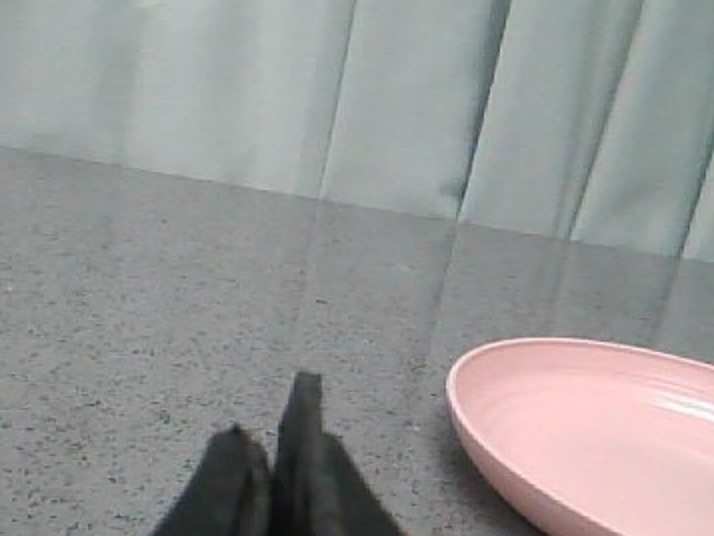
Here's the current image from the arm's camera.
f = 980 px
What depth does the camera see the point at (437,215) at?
About 0.803 m.
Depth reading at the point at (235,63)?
Close to 0.750 m.
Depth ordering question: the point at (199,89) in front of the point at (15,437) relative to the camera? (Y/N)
N
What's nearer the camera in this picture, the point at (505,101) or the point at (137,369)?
That would be the point at (137,369).
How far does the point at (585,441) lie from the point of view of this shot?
Approximately 0.419 m.
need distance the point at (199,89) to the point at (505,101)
Close to 0.237 m.
